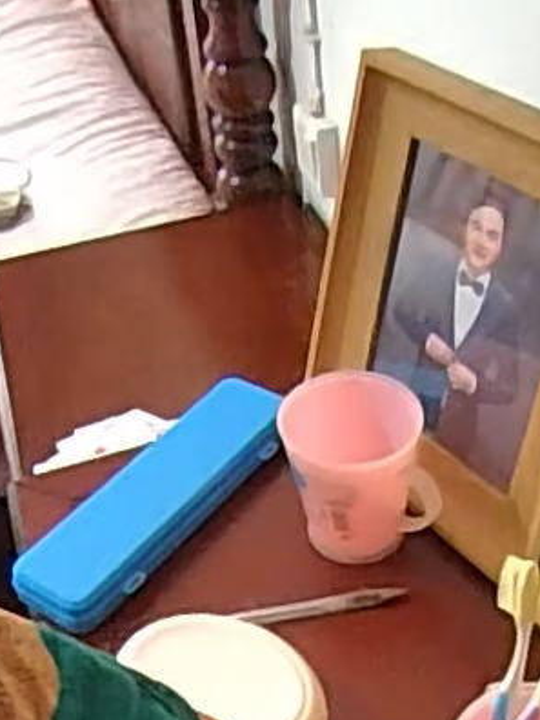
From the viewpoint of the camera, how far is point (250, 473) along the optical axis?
82.0 cm

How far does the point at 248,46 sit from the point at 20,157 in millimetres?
503

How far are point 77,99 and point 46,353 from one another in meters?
0.584

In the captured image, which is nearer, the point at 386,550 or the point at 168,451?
the point at 386,550

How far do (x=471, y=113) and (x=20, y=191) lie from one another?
0.974m

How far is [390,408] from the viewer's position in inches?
28.54

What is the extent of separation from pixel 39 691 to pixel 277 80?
1072mm

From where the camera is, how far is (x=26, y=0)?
6.479ft

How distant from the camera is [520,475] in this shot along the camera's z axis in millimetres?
713

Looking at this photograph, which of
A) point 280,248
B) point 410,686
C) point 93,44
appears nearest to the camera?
point 410,686

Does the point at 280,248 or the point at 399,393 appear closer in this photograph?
the point at 399,393

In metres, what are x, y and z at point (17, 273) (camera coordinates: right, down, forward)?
(-0.309, -0.106, 1.346)

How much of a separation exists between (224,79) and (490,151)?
74.0cm

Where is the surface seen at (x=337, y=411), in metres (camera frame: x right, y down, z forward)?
(0.045, 0.034, 0.734)

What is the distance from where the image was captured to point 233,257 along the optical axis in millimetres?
1336

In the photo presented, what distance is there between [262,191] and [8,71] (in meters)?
0.680

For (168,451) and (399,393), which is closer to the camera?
(399,393)

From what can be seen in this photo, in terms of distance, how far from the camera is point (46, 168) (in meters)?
1.608

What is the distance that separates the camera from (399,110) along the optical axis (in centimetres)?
69.6

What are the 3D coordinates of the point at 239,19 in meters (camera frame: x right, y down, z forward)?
(-0.036, -0.400, 1.272)

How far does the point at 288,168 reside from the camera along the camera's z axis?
4.557ft

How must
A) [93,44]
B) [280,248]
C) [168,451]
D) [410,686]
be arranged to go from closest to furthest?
[410,686] < [168,451] < [280,248] < [93,44]

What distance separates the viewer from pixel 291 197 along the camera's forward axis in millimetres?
1399
